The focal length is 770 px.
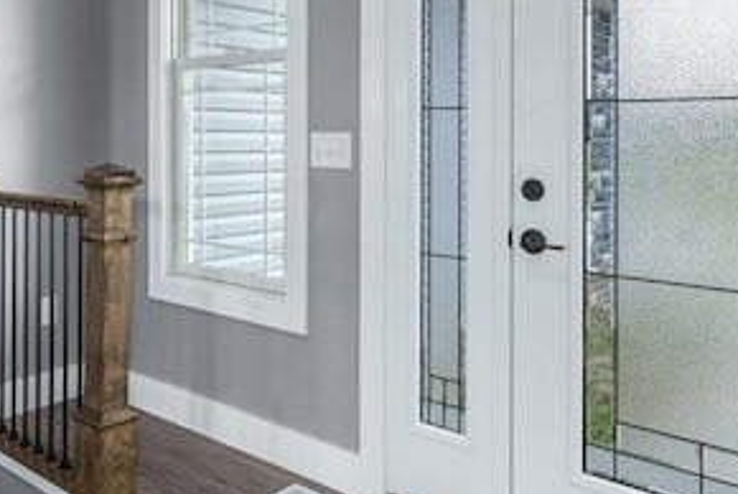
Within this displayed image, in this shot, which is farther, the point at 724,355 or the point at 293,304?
the point at 293,304

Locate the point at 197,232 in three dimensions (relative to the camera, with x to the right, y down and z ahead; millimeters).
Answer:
(-712, -58, 3134)

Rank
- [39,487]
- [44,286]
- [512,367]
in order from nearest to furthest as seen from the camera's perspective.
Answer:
[512,367]
[39,487]
[44,286]

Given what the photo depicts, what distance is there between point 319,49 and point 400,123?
1.37 feet

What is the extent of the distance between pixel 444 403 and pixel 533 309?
43cm

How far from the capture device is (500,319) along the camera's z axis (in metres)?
2.30

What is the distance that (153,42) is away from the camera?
3037mm

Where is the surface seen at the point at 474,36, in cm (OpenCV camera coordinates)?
(30, -61, 223)

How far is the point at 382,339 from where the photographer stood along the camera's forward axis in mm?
2535

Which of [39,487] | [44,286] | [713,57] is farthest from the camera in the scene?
[44,286]

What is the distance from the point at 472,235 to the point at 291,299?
29.2 inches

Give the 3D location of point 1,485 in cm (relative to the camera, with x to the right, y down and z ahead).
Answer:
(-141, 91, 293)

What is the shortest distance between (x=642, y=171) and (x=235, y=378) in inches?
64.6

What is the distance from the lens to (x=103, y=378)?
2469mm

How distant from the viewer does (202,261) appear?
10.3 ft

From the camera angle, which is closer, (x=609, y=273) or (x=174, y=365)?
(x=609, y=273)

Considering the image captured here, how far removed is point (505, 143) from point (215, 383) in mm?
1506

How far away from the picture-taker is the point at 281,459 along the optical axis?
2845 millimetres

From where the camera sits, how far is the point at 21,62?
3.02 m

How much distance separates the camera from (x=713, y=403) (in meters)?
2.04

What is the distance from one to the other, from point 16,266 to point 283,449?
1344mm

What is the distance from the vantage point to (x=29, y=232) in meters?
3.13

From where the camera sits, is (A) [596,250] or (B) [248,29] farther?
(B) [248,29]
